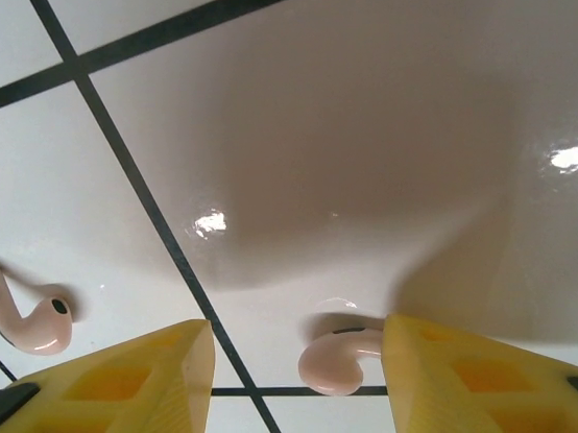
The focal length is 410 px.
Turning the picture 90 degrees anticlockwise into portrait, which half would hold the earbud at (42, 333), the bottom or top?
bottom
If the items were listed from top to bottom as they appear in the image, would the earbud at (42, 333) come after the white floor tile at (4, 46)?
yes
